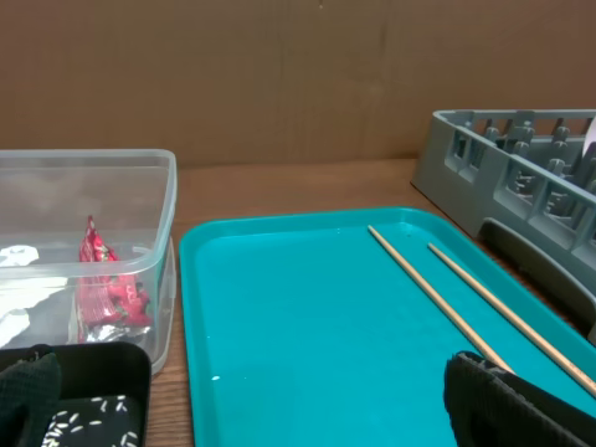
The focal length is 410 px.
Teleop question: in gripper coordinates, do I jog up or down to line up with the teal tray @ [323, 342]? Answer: down
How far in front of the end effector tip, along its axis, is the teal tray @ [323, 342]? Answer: 17.4 centimeters
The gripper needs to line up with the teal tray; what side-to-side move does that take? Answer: right by 5.5 centimeters
